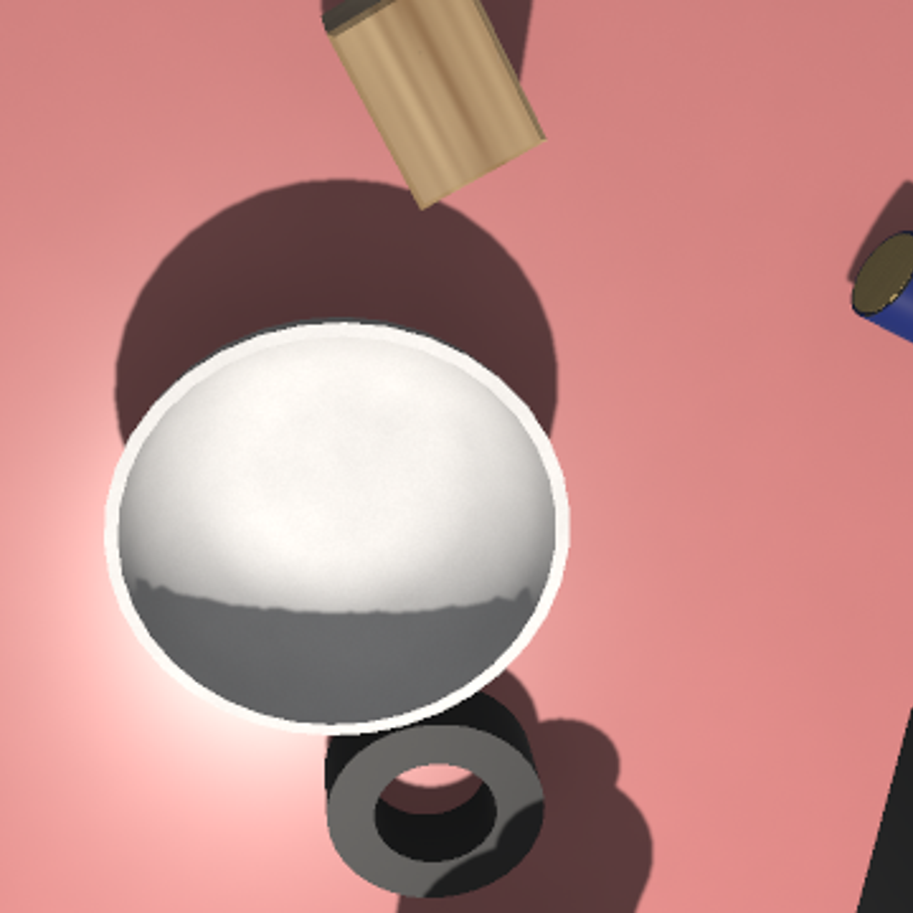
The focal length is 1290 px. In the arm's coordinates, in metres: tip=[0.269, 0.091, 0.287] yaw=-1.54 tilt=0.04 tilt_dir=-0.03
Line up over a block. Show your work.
Block: at (434, 90)
Where the gripper would land: (324, 185)
Gap right in the picture ≈ 0.019 m
Gap up in the picture ≈ 0.026 m
Picture right, in the arm's axes = (cos(yaw), sin(yaw)) = (cos(-1.54), sin(-1.54)) = (0.031, -1.000)
Picture up, in the arm's axes = (-sin(yaw), cos(yaw)) = (1.000, 0.031)
Move = gap right × picture right + gap up × picture up = 0.019 × (0.031, -1.000) + 0.026 × (1.000, 0.031) = (0.027, -0.018) m
New position = tip + move = (0.269, 0.091) + (0.027, -0.018) = (0.296, 0.073) m
Length of the move = √(0.027² + (-0.018)²) = 0.032 m
Lined up before moving (within 0.02 m)? 0.032 ≥ 0.02, so no
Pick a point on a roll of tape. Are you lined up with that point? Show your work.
Roll of tape: at (450, 835)
Where the gripper would land: (324, 185)
Gap right in the picture ≈ 0.037 m
Gap up in the picture ≈ -0.174 m
Picture right, in the arm's axes = (cos(yaw), sin(yaw)) = (cos(-1.54), sin(-1.54)) = (0.031, -1.000)
Picture up, in the arm's axes = (-sin(yaw), cos(yaw)) = (1.000, 0.031)
Move = gap right × picture right + gap up × picture up = 0.037 × (0.031, -1.000) + (-0.174) × (1.000, 0.031) = (-0.173, -0.042) m
New position = tip + move = (0.269, 0.091) + (-0.173, -0.042) = (0.096, 0.049) m
Length of the move = √((-0.173)² + (-0.042)²) = 0.178 m
Lined up (within 0.02 m)? 0.178 ≥ 0.02, so no
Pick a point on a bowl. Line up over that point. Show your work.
Bowl: at (336, 526)
Where the gripper would land: (324, 185)
Gap right in the picture ≈ 0.003 m
Gap up in the picture ≈ -0.083 m
Picture right, in the arm's axes = (cos(yaw), sin(yaw)) = (cos(-1.54), sin(-1.54)) = (0.031, -1.000)
Picture up, in the arm's axes = (-sin(yaw), cos(yaw)) = (1.000, 0.031)
Move = gap right × picture right + gap up × picture up = 0.003 × (0.031, -1.000) + (-0.083) × (1.000, 0.031) = (-0.083, -0.006) m
New position = tip + move = (0.269, 0.091) + (-0.083, -0.006) = (0.186, 0.085) m
Length of the move = √((-0.083)² + (-0.006)²) = 0.083 m
Lined up before moving (within 0.02 m)? 0.083 ≥ 0.02, so no
